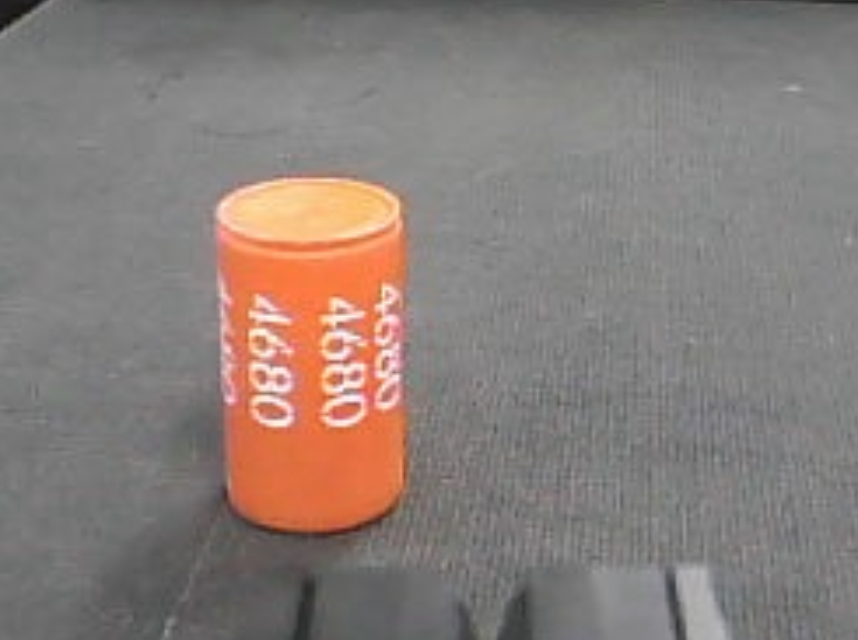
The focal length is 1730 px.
Q1. Hey, how wide's the orange cylinder near (313,351)?
A1. About 4.5 centimeters, judging by the image.

Q2. Estimate the camera's range to the orange cylinder near (313,351).
A2. Its depth is about 41.6 centimeters.

Q3. Tell me the actual length of the orange cylinder near (313,351).
A3. Maybe 8.9 centimeters.

